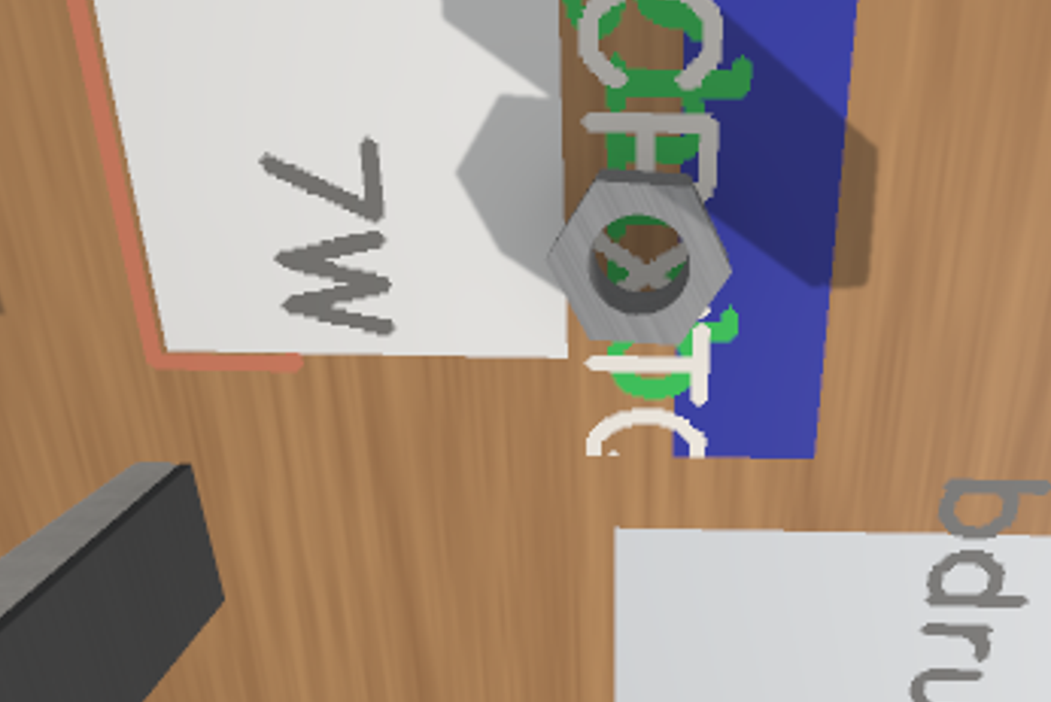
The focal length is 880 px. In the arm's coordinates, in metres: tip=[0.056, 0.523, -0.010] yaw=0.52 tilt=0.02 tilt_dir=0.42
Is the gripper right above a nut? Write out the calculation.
Nut: pixel (624, 305)
Spot straight below the gripper: (684, 415)
Gap right in the image ~ -0.007 m
Gap up in the image ~ 0.018 m
Image right, in the arm's axes = (cos(yaw), sin(yaw)) = (cos(0.52), sin(0.52)) = (0.868, 0.497)
Image up, in the arm's axes = (-sin(yaw), cos(yaw)) = (-0.497, 0.868)
Move = gap right * image right + gap up * image up = -0.007 * (0.868, 0.497) + 0.018 * (-0.497, 0.868) = (-0.015, 0.012) m
Goal = tip + move = (0.056, 0.523) + (-0.015, 0.012) = (0.041, 0.535) m
Distance to move = sqrt((-0.015)**2 + 0.012**2) = 0.019 m
Lined up (within 0.02 m)? 0.019 < 0.02, so yes
